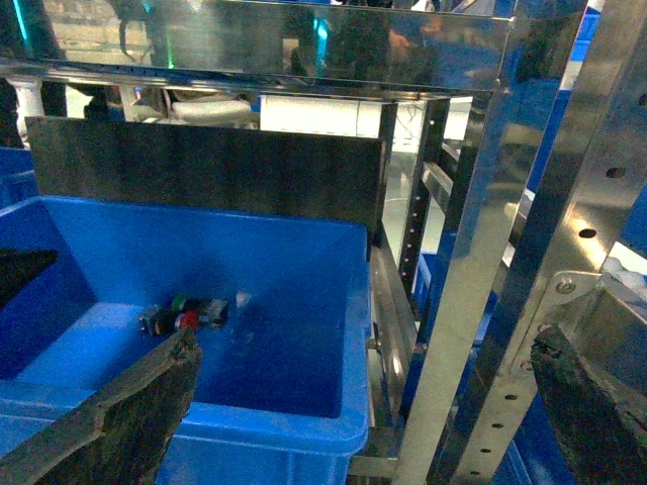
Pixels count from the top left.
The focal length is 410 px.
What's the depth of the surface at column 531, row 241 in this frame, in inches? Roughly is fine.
Its depth is about 13 in.
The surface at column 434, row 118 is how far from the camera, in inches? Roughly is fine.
About 34 in from the camera.
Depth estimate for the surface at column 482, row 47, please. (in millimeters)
The depth is 213 mm.
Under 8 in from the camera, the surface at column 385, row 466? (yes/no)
No.
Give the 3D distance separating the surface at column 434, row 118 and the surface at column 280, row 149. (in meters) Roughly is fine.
Straight line: 0.48 m.
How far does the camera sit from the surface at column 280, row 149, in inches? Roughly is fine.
About 20 in from the camera.
